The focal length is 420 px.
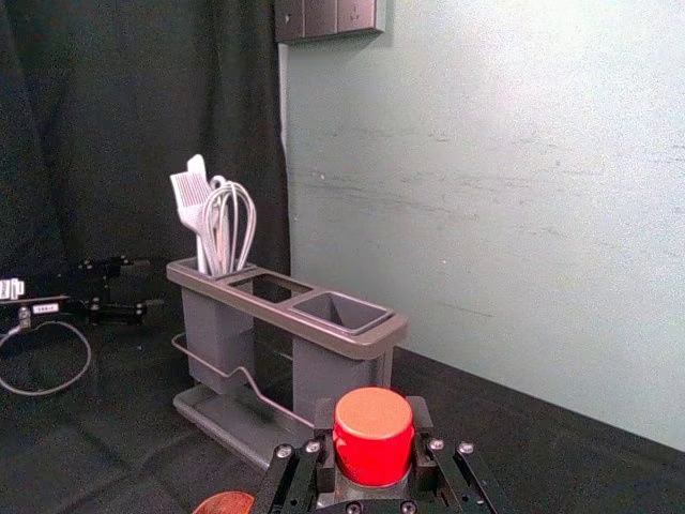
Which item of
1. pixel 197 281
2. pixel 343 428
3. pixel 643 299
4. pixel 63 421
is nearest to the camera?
pixel 343 428

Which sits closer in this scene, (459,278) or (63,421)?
(63,421)

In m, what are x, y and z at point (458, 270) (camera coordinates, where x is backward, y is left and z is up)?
(-0.837, -0.232, -0.024)

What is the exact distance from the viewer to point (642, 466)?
14.96 inches

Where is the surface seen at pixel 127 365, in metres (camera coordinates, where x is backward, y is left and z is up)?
(-0.516, 0.263, -0.133)

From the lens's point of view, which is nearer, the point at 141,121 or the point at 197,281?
the point at 197,281

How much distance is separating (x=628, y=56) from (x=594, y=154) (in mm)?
139

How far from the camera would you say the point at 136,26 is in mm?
780

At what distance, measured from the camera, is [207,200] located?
367mm

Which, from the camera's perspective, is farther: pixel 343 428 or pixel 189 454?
pixel 189 454

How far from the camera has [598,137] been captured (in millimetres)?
639

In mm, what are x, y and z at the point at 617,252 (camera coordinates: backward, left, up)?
(-663, -437, 9)

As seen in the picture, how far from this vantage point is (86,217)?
32.16 inches

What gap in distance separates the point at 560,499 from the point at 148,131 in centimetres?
88.8

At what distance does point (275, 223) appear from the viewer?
3.453 ft

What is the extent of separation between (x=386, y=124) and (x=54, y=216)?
66.4cm

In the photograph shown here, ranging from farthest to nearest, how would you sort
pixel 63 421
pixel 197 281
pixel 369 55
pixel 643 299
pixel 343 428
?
pixel 369 55, pixel 643 299, pixel 63 421, pixel 197 281, pixel 343 428

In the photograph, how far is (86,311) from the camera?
43.5cm

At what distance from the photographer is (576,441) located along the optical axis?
0.41m

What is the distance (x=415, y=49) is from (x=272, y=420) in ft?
2.25

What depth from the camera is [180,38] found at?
2.720 feet

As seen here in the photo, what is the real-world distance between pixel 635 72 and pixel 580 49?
0.270ft

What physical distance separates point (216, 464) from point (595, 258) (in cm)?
63.7
